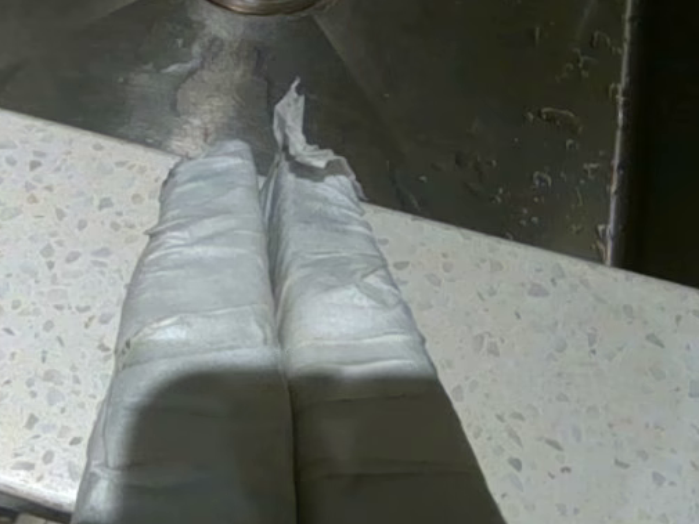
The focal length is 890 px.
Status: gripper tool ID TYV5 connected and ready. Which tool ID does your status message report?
The status message reports tool ID TYV5.

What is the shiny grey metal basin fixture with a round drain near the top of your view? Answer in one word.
Sink

which one closer to camera, the sink at pixel (472,33) or the spot at (692,515)?
spot at (692,515)

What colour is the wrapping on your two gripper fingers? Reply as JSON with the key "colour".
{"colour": "white"}

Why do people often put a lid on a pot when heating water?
A lid keeps heat in, so the water boils faster.

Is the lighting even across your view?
No, there is a dark shadow over the lower part of my fingers while the area above it is brighter.

